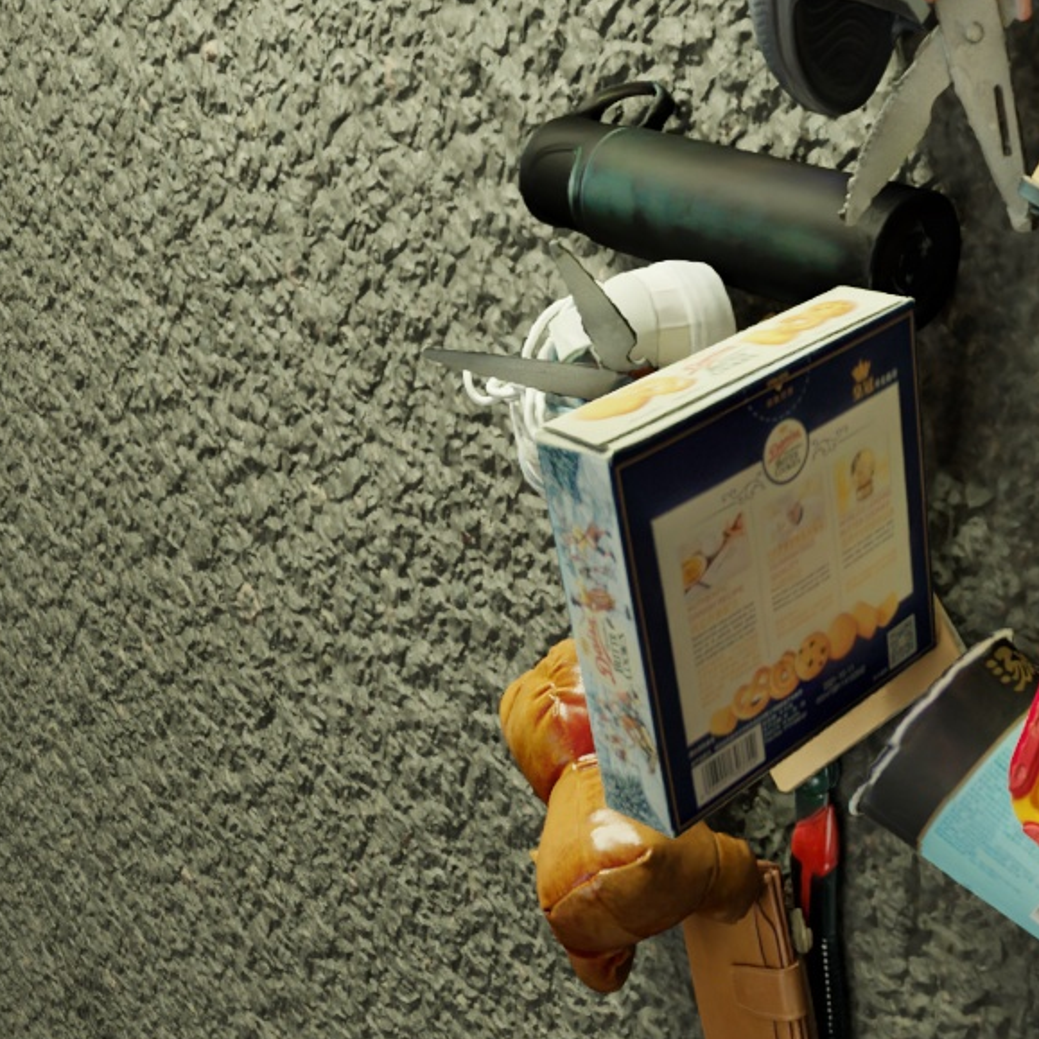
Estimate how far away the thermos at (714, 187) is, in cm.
80.9
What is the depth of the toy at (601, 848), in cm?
89.5
